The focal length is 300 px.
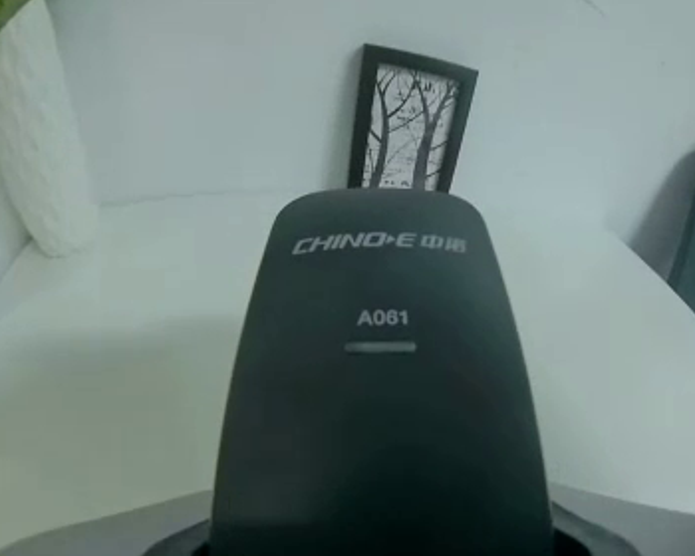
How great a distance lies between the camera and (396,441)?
60 mm

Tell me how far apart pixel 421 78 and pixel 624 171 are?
388 millimetres

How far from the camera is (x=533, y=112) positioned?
301 millimetres

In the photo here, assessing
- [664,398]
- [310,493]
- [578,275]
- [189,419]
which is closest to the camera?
[310,493]

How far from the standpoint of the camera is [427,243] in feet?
0.283

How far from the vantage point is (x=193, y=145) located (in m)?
0.271

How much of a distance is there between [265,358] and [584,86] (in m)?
0.455

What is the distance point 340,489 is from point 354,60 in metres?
0.313

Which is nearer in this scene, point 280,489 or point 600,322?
point 280,489

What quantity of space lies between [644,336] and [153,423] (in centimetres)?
44.5

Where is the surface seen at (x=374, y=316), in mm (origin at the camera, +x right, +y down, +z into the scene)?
(7, 10, 77)

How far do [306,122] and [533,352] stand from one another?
0.289 m

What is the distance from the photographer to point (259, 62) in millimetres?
239

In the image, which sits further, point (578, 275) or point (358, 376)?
point (578, 275)

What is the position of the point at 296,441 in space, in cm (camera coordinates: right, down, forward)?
(-1.3, 3.7, 6.2)

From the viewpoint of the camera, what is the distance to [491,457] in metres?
0.055

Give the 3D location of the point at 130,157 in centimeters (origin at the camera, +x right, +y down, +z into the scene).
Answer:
(-20.9, -12.1, 26.0)

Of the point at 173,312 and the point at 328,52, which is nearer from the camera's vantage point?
the point at 173,312

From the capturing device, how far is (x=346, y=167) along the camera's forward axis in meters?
0.314

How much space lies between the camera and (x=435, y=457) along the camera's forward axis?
5.6cm

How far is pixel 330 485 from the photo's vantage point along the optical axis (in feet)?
0.183

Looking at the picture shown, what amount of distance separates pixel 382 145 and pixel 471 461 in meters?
0.294

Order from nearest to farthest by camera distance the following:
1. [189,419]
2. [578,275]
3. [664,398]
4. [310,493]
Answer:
[310,493] → [189,419] → [664,398] → [578,275]
